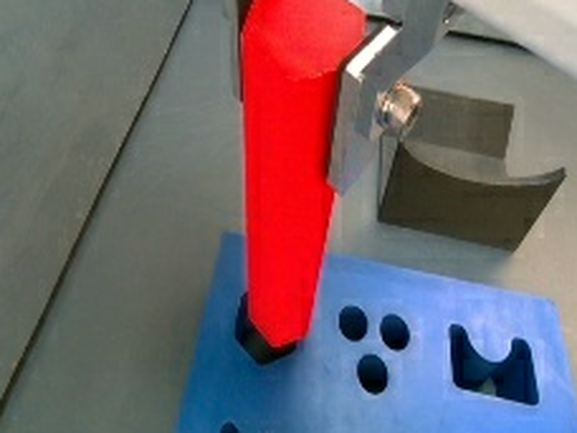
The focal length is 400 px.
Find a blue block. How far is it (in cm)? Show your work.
Position in the image: (441, 398)
Edge pixels: (191, 378), (570, 378)
Size in pixels = 570 - 191 = 379 px
Physical size ≈ 22.8 cm
Depth = focal length * physical size / size in pixels = 400 * 22.8 / 379 = 24.1 cm
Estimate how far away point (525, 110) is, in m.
0.424
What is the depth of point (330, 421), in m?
0.224
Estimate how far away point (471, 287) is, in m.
0.265
